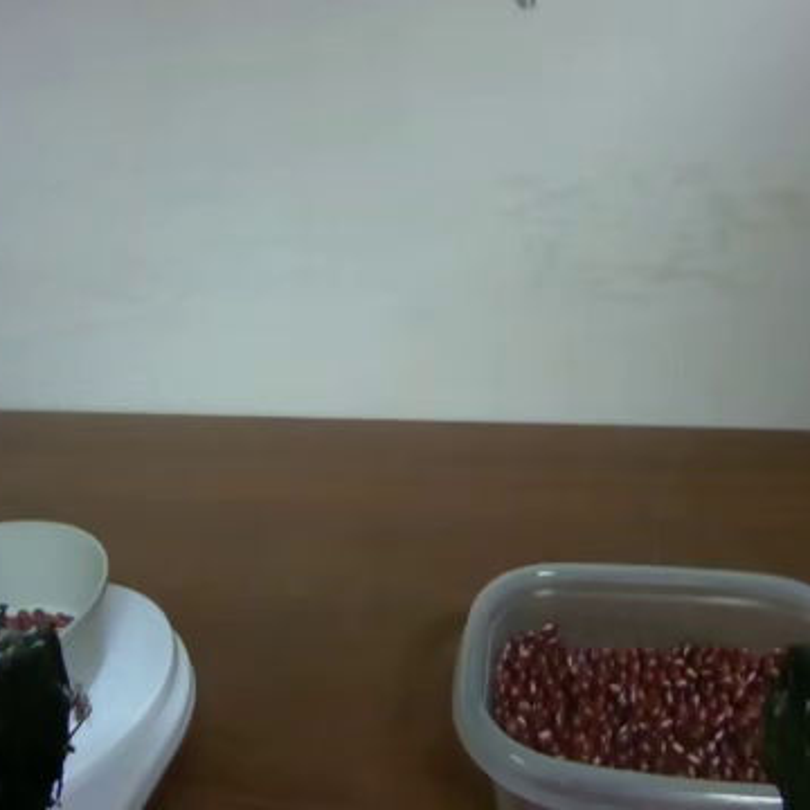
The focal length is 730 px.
Input: find the forward offset of the bowl located at 25,563 from the fingertips along the tool axis
(in cm) Roughly is fine. Answer in JSON.
Output: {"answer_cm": 22}
Input: What direction, left or right, puts the gripper in line with the bowl located at 25,563? Answer in JSON.
Output: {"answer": "left"}
